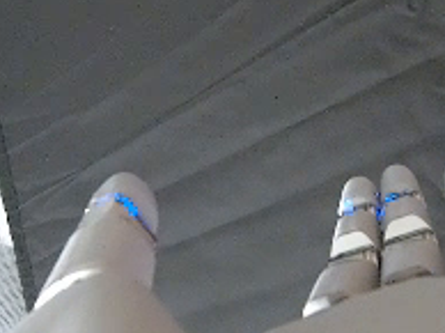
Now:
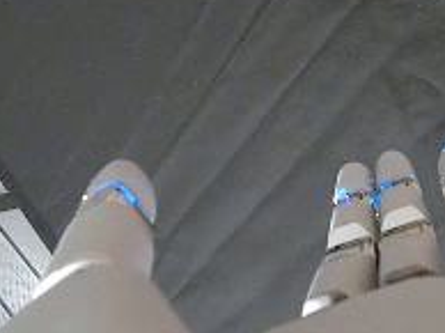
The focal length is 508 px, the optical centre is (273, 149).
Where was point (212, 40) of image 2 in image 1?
[238, 36]
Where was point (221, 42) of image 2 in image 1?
[246, 43]
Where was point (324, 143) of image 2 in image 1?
[311, 198]
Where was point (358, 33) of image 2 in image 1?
[390, 104]
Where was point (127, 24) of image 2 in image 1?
out of view
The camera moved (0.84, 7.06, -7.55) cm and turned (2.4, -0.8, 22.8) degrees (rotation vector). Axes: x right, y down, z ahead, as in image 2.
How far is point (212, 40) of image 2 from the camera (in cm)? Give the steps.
Same point in image 1: (238, 36)
Lens distortion: small, but non-square pixels can throw off triangulation
Depth by eye ~ 82.2 cm
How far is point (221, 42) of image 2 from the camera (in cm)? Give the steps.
Same point in image 1: (246, 43)
Lens distortion: small, but non-square pixels can throw off triangulation
Depth by eye ~ 81.4 cm
